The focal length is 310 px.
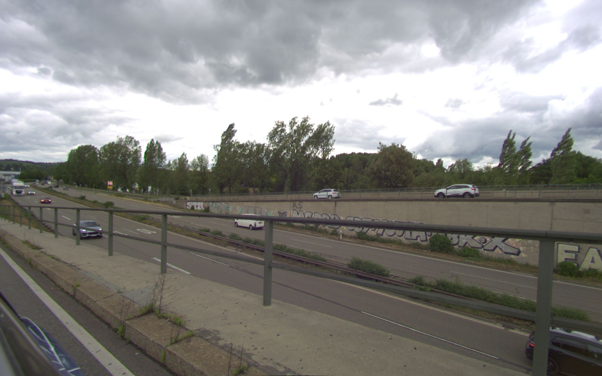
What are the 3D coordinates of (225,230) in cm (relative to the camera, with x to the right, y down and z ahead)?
(-970, 581, 4300)

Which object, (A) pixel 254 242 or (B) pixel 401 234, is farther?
(B) pixel 401 234

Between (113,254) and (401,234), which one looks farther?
(401,234)

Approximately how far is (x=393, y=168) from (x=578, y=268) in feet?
76.6

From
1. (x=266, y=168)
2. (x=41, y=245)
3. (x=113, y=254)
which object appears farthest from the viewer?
(x=266, y=168)

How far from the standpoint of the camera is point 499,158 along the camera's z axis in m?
37.4

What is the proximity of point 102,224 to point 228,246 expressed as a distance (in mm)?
24132

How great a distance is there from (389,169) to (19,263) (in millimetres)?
42783

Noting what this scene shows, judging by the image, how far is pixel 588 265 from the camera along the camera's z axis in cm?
2458

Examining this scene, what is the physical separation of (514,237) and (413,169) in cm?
1872

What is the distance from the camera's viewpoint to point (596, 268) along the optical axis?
949 inches

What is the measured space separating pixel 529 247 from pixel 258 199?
4395 centimetres

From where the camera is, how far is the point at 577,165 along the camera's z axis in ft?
109

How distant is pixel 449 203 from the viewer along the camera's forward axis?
103 ft

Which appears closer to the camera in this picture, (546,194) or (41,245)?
(41,245)

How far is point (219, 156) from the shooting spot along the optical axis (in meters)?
71.8

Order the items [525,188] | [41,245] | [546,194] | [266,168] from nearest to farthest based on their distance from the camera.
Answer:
[41,245] → [546,194] → [525,188] → [266,168]

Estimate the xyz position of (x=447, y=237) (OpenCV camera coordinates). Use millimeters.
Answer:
(15161, 4951, 31401)

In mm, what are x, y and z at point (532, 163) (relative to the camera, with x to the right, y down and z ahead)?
(30369, -2892, 40147)

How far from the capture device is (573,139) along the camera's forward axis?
3382 cm

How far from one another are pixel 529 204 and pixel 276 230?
29058mm

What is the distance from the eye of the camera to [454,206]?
31.1m

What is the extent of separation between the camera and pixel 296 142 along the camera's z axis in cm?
6171
